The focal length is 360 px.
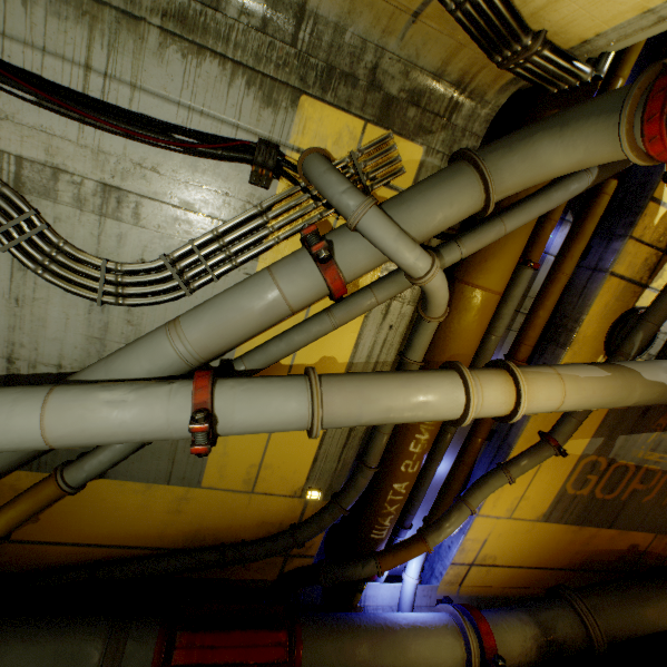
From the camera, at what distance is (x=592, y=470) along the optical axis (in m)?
5.95

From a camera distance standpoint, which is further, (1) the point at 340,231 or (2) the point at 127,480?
(2) the point at 127,480

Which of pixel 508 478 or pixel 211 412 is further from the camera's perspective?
pixel 508 478

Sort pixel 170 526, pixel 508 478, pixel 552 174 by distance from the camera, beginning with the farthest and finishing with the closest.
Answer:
pixel 508 478, pixel 170 526, pixel 552 174

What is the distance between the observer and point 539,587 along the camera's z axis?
6.79m

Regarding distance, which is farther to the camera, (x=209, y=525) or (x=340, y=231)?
(x=209, y=525)

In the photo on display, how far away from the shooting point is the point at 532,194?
3761 mm

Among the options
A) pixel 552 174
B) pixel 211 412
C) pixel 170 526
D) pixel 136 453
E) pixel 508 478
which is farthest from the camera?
pixel 508 478

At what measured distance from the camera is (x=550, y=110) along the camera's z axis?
3606mm

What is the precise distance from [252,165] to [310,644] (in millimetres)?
5441

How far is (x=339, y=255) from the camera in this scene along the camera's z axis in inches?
122

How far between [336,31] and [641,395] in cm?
460

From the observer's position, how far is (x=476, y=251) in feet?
12.4

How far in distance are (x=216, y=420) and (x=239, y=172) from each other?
7.47ft

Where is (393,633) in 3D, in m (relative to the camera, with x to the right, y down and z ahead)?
(0.80, 4.00, 4.68)

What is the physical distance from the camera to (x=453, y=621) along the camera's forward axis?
512cm

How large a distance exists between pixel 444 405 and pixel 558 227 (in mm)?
3231

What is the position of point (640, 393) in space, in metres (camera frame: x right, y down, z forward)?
(3.20, 0.63, 3.77)

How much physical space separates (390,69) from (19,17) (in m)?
2.96

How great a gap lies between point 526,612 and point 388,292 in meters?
5.65

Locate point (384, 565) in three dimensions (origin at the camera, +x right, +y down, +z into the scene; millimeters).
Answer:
(668, 3052, 4629)

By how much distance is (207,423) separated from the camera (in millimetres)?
2592

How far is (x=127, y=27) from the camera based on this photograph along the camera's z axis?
9.37 ft
